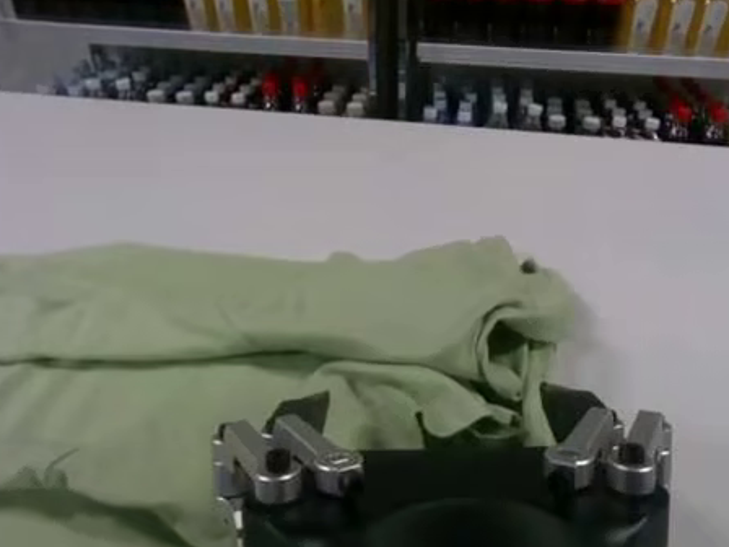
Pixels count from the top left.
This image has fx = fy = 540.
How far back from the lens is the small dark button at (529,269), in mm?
313 mm
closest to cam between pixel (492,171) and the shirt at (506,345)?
The shirt at (506,345)
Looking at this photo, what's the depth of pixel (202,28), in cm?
127.0 cm
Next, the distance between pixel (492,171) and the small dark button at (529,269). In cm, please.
17.8 cm
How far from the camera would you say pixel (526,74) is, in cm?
135.7 cm
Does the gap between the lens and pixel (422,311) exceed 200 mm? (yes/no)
Yes
